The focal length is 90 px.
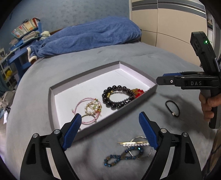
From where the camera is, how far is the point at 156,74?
328mm

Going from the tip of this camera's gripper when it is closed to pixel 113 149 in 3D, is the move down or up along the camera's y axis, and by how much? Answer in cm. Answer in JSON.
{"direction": "down", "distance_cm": 7.4}

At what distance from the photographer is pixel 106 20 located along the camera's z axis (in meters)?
0.873

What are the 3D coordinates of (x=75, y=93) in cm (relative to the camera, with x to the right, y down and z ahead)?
(-11.0, 0.5, 25.4)

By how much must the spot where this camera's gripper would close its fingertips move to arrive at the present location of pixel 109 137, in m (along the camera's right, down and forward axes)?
(-0.001, 0.056, 0.023)

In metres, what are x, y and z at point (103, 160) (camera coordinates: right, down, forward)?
(-0.013, 0.124, 0.116)

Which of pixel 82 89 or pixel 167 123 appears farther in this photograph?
pixel 82 89

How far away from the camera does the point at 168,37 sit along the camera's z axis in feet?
3.044

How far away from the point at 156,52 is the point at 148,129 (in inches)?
28.47

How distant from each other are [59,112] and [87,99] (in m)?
0.089

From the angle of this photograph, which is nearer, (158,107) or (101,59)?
(158,107)

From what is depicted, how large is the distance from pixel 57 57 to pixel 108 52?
49.0cm

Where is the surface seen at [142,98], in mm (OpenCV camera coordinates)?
(77, 16, 198)

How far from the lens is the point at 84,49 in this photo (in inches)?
31.14

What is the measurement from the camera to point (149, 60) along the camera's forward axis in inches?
17.88

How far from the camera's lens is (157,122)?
0.167 metres

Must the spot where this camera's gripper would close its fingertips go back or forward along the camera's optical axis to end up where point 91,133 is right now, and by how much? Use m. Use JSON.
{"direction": "forward", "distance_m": 0.028}

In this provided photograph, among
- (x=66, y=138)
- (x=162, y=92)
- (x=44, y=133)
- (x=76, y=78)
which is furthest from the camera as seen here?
(x=76, y=78)

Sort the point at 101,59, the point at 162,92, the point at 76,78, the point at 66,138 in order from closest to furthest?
the point at 66,138 → the point at 162,92 → the point at 76,78 → the point at 101,59

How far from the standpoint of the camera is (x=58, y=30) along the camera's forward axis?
3.388 ft

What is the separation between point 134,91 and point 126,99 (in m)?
0.046

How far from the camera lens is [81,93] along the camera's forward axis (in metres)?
0.252

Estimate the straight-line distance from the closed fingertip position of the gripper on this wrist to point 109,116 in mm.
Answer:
25

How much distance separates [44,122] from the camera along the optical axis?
17.1 centimetres

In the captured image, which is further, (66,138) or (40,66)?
(40,66)

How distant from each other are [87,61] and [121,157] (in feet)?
1.613

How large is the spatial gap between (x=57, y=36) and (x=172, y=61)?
1.322 metres
